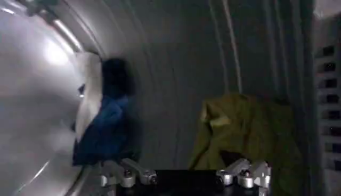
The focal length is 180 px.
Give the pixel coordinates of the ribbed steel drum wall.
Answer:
(176,80)

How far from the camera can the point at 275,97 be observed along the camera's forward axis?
239 mm
